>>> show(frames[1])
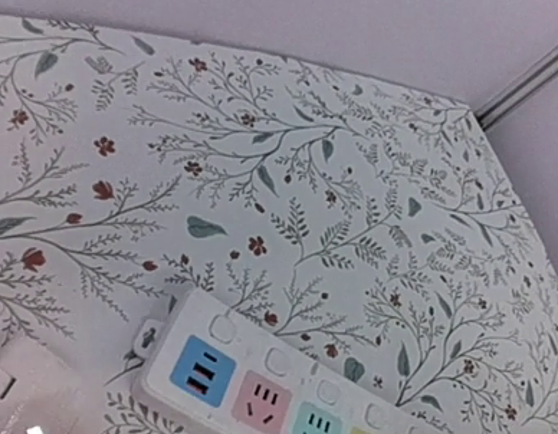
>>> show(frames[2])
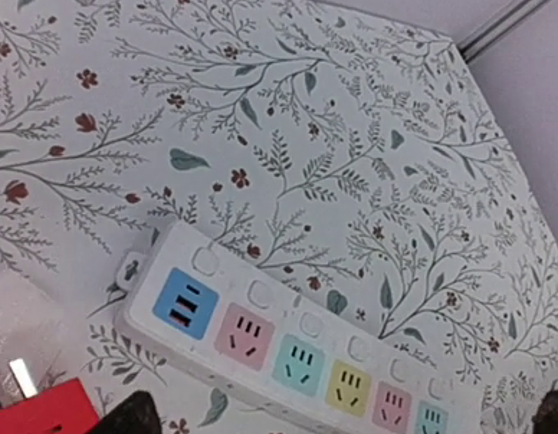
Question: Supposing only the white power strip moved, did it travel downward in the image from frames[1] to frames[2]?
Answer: no

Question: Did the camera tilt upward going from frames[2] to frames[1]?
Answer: yes

